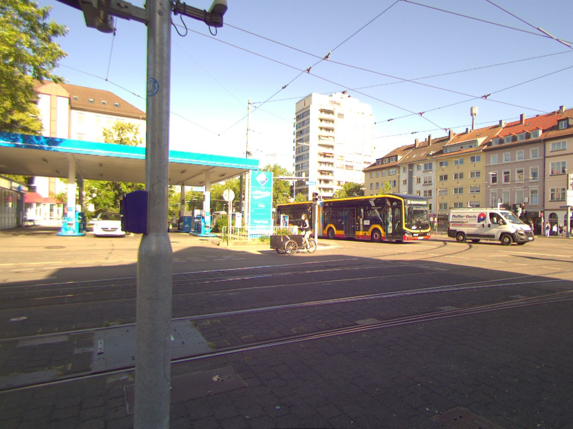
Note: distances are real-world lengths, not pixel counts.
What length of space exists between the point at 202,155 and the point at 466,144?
5851cm

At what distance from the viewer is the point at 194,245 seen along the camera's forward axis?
16.9 metres

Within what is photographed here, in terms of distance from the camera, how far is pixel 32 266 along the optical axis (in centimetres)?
1038

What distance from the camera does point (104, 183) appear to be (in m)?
50.6

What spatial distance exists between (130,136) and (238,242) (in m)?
42.4

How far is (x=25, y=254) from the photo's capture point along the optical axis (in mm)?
13333

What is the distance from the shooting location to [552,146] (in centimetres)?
5139

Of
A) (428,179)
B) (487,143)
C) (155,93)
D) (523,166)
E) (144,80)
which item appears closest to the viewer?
(144,80)

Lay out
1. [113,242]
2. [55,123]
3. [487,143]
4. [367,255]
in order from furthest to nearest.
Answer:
[487,143] → [55,123] → [113,242] → [367,255]

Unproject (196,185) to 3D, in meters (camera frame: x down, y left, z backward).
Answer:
(-3.33, 10.68, -42.96)

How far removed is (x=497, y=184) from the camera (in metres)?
58.8

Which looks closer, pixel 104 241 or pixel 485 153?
pixel 104 241

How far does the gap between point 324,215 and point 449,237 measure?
9835 mm

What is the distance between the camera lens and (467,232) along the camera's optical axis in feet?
74.3

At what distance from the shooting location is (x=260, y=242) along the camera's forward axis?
1890cm

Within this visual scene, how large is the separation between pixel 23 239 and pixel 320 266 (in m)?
14.7

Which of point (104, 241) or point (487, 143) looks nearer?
point (104, 241)

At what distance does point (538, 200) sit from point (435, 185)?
20066 mm

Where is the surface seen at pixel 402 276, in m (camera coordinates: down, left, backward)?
(1.39, -2.70, -8.03)

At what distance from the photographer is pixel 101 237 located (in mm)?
19126

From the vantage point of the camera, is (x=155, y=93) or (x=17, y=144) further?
(x=17, y=144)

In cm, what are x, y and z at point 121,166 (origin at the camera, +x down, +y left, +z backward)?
(-334, 1196, -2647)

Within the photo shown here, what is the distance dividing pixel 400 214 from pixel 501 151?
4607cm
